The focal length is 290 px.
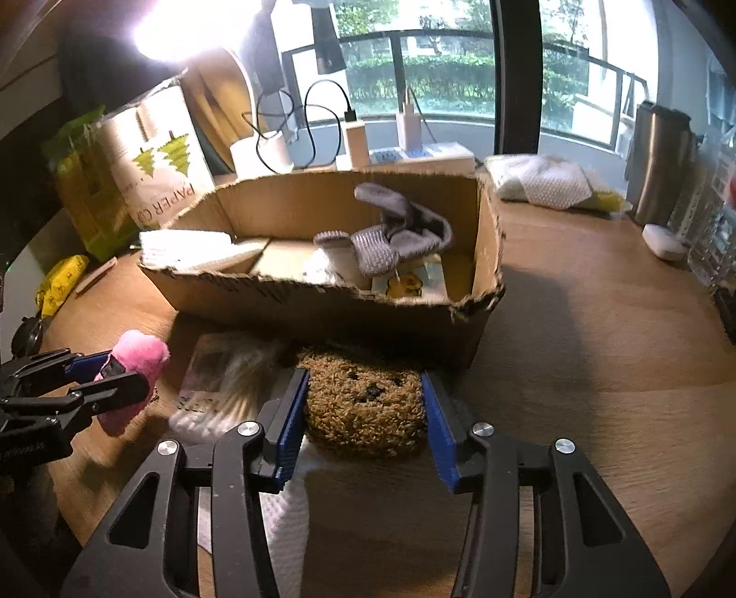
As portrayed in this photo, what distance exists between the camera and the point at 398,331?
13.3 centimetres

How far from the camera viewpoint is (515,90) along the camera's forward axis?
0.315 metres

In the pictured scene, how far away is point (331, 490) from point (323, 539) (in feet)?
0.095

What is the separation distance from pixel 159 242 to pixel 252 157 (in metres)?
0.255

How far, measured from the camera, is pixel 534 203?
0.277 m

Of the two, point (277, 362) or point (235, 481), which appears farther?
point (277, 362)

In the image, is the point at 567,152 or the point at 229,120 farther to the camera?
the point at 567,152

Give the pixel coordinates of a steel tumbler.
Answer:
[656,160]

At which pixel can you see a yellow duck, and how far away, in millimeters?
(406, 285), 166 millimeters

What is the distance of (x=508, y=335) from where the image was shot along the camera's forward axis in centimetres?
17.1

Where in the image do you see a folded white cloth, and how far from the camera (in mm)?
[188, 248], 213 mm

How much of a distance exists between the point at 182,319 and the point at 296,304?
0.157 m

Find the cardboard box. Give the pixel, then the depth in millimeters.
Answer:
(323,317), 141 millimeters

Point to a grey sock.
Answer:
(392, 238)

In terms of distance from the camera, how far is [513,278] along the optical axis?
205 mm

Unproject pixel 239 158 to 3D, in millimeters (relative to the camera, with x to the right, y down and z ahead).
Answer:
(-203, -222, 379)

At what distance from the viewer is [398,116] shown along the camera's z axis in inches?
14.20

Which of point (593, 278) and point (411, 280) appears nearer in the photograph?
point (411, 280)

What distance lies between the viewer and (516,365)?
0.155 metres

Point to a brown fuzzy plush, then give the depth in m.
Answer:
[364, 405], 0.099 m

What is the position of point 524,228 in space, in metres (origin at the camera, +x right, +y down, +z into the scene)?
(0.157, -0.070, 0.249)

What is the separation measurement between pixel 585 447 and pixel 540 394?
0.046 m

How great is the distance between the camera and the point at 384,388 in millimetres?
106
